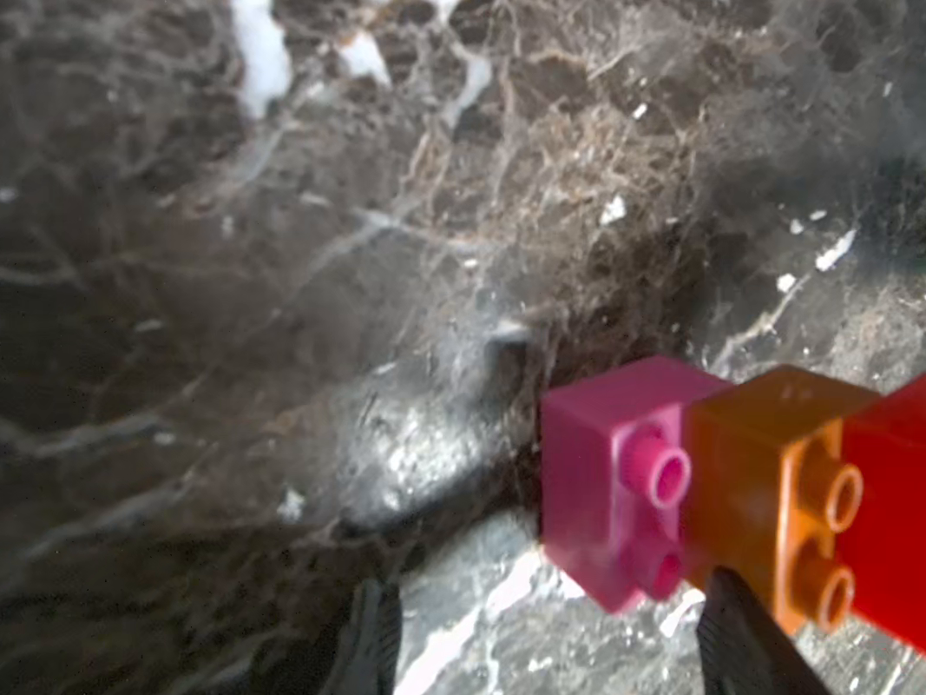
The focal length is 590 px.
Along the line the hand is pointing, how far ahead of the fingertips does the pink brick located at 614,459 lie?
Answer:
Around 0.008 m.
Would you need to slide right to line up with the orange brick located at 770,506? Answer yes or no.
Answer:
Yes.
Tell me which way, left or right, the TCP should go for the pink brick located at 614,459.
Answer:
Right.
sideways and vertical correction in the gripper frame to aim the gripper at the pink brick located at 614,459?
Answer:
Right: 0.012 m / up: 0.020 m.
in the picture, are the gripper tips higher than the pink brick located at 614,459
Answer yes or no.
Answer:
No.
